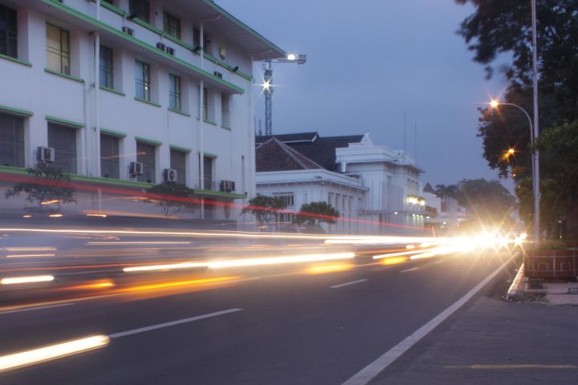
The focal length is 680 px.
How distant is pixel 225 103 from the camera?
3806cm

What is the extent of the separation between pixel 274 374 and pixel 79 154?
70.7 ft

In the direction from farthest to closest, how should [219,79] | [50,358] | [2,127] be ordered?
[219,79]
[2,127]
[50,358]

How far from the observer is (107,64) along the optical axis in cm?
2866

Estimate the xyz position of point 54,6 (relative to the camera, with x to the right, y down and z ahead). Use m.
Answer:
(-8.28, -6.57, 23.95)

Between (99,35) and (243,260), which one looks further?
(99,35)

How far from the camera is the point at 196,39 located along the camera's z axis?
35281 millimetres

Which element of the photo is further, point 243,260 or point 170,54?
point 170,54

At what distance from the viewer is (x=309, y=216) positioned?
40.3 m

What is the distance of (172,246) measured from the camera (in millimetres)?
15820

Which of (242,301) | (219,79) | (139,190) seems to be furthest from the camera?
(219,79)

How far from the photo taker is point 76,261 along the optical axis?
13.0 metres

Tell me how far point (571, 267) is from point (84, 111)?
18.6m

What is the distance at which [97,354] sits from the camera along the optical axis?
295 inches

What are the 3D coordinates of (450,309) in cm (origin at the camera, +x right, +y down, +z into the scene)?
(281, 203, 1177)

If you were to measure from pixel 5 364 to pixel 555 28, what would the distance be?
62.3 feet

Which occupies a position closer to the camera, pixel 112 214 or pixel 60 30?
pixel 112 214

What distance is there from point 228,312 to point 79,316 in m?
2.30

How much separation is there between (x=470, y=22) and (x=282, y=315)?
44.9 ft

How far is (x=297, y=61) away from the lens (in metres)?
61.1

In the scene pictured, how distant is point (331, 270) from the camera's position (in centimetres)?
2228

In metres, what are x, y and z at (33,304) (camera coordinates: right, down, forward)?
(-4.52, 1.98, 11.97)

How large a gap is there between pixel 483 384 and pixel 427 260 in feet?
78.0
